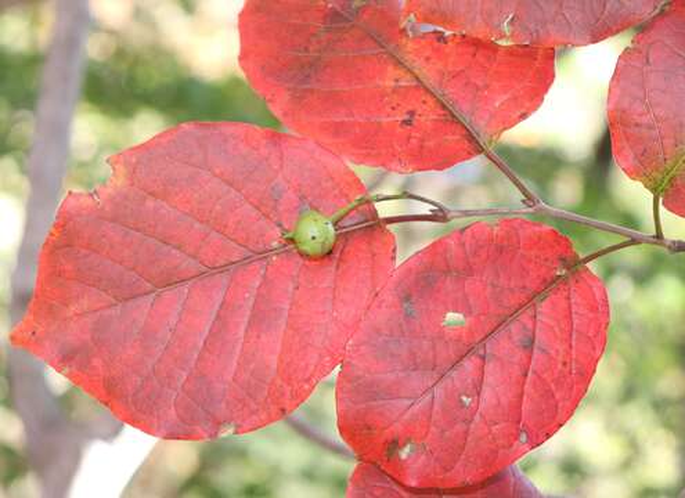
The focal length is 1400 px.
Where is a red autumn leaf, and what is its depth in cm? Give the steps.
Position in the image: (204, 281)
Edges: (40, 356), (372, 209)
Apparent size = √((372 - 40)² + (356 - 209)²) = 363 px
True size ≈ 7.9 cm
Distance = focal length · true size / apparent size = 1400 · 7.9 / 363 = 30.5 cm
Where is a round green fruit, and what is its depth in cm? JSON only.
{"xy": [313, 234], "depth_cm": 29.4}
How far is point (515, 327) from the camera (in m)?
0.30
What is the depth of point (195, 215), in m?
0.31
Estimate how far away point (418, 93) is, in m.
0.31
